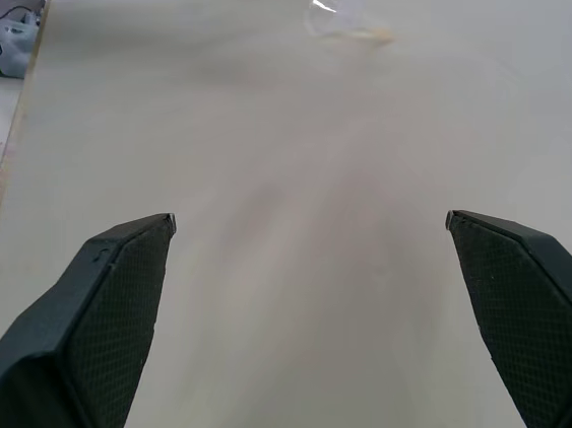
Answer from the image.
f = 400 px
- Tell me the distance from the camera to the spot at pixel (142, 234).
- 8.2 centimetres
- Less than 3.3 centimetres from the camera: is that where the spot at pixel (552, 369) is? Return a boolean.
- false
- If I'm looking through this camera, how far away is the spot at pixel (96, 399)?
- 6.4 centimetres
